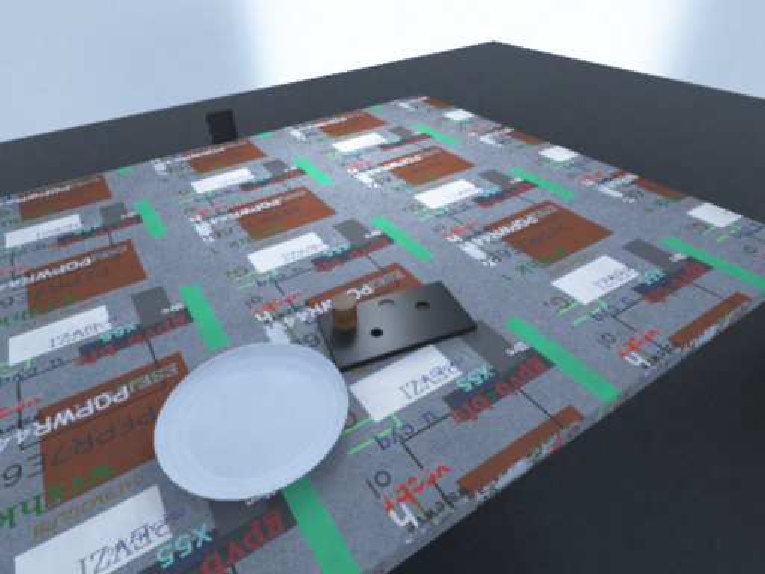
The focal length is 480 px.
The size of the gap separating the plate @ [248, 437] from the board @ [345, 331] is 0.7 cm.
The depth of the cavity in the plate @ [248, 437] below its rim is 1.5 cm.
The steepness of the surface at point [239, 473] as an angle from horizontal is 2°.
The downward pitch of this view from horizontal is 38°.
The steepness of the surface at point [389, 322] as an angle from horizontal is 1°.
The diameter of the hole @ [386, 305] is 2.2 cm.
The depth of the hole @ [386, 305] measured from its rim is 0.3 cm.
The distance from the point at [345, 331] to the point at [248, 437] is 17.2 cm.
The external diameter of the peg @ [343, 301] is 3.2 cm.
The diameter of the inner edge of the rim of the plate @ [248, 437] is 19.4 cm.
